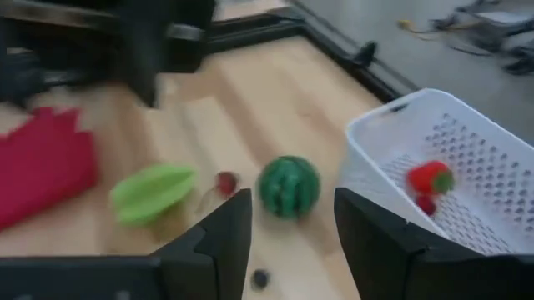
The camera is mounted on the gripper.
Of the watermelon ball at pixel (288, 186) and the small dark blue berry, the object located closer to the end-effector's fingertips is the watermelon ball.
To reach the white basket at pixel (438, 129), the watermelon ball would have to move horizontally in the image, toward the right.
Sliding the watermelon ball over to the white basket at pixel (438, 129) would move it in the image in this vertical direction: up.
